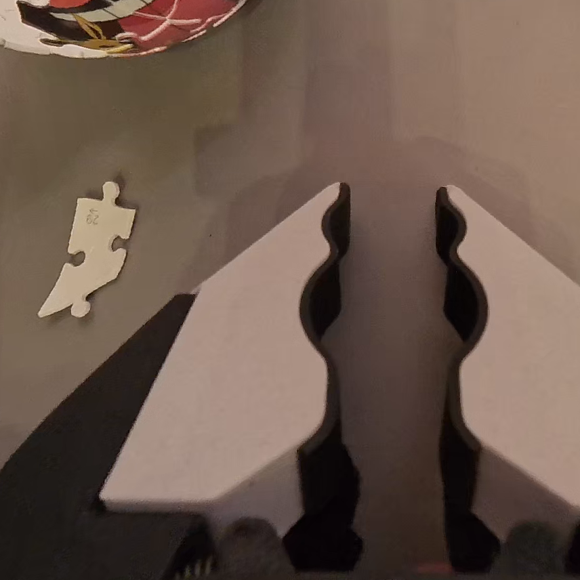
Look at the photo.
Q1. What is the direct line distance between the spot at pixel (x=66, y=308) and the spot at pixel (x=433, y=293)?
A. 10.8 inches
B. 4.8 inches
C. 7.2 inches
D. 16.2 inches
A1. B

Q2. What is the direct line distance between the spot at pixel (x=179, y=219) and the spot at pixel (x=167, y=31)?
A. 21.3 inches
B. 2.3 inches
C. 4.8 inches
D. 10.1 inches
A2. B

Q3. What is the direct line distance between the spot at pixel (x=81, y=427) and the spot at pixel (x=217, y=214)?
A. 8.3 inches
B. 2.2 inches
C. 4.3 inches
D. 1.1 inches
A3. C

